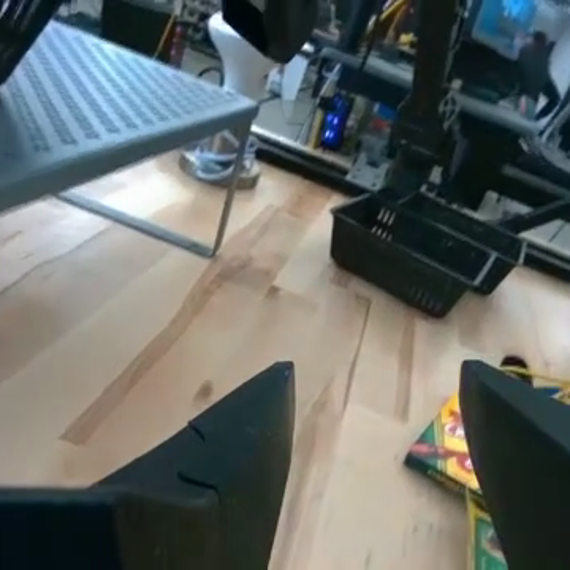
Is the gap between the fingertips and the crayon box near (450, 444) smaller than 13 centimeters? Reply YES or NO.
NO
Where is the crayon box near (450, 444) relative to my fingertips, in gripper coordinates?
6.1 centimeters right, 14.3 centimeters down, 17.1 centimeters forward
